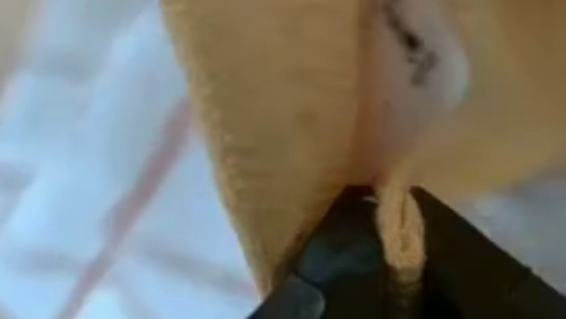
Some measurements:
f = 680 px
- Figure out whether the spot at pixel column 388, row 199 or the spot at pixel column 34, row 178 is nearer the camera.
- The spot at pixel column 388, row 199
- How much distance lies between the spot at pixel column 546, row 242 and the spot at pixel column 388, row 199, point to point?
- 0.113 metres
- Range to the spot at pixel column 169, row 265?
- 0.201 metres
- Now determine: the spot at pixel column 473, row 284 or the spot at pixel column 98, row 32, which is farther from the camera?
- The spot at pixel column 98, row 32
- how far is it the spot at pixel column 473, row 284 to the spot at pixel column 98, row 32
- 0.138 metres
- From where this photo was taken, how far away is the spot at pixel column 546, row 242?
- 0.192 metres
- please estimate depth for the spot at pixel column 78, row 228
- 0.211 metres
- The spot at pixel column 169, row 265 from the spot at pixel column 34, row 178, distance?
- 0.050 metres
